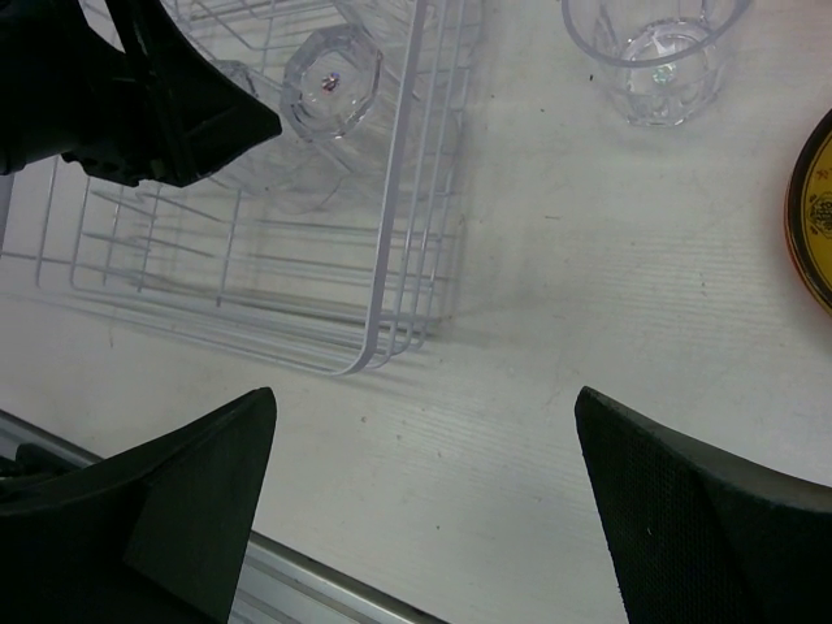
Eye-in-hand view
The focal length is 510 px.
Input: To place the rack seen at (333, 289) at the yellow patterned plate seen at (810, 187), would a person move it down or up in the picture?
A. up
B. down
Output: A
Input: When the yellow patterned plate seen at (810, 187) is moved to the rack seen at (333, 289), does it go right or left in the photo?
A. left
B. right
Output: A
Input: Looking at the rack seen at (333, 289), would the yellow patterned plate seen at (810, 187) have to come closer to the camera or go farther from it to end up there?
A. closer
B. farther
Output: B
